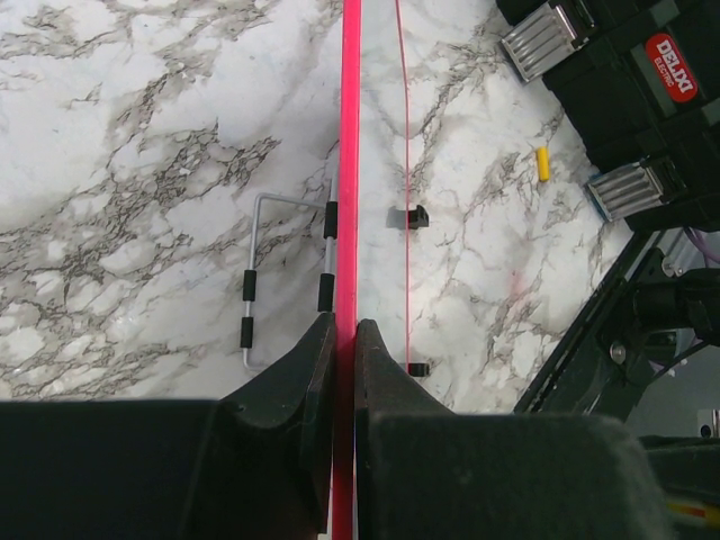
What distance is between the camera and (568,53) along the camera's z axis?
515 mm

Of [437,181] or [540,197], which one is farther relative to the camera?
[540,197]

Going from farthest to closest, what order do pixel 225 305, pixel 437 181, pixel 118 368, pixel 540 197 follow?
pixel 540 197, pixel 437 181, pixel 225 305, pixel 118 368

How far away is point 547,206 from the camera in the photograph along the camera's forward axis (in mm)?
559

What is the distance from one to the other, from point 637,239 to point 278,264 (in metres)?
0.53

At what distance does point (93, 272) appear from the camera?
12.90 inches

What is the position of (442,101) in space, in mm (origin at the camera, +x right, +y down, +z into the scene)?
(91, -199, 504)

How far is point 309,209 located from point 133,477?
0.39m

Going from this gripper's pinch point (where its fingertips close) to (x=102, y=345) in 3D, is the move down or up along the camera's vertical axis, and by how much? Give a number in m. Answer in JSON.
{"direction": "down", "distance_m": 0.034}

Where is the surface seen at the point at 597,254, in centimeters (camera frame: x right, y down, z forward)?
(31.7, -2.8, 59.1)

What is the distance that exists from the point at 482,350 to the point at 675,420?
1.178ft

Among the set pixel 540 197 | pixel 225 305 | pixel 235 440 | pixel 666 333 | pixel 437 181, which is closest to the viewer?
pixel 235 440

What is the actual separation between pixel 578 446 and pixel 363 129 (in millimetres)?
448

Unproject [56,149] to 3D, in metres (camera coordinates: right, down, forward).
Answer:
(-0.230, -0.095, 0.327)

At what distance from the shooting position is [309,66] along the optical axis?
43.3 centimetres

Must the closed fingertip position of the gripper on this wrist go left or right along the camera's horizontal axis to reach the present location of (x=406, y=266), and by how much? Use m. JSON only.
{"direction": "right", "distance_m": 0.051}

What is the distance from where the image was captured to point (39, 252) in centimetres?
31.4

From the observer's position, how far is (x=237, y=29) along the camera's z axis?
40.4 centimetres

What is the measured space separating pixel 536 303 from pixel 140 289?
0.42 meters

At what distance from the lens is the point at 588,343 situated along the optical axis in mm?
556

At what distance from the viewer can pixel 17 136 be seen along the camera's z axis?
0.32 meters

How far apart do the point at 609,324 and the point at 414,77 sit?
15.65 inches

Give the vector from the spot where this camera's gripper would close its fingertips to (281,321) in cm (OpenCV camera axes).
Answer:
(-6.5, 2.1, 23.8)

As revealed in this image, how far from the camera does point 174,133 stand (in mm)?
367

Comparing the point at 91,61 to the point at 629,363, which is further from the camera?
the point at 629,363

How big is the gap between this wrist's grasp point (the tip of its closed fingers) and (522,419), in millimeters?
117
